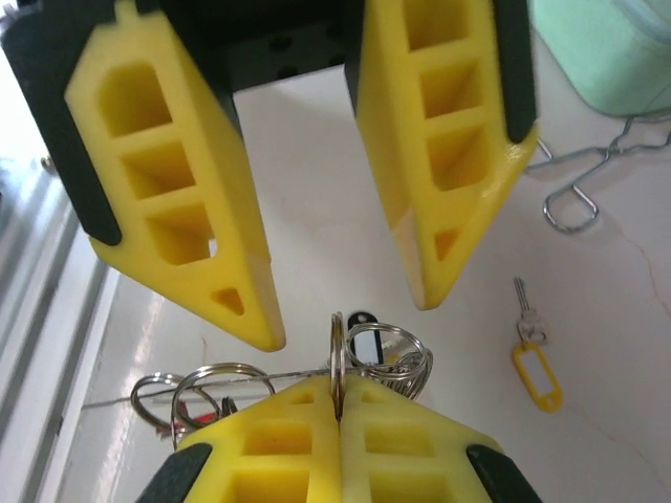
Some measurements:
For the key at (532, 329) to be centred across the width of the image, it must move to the left.
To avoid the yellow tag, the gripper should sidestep left.
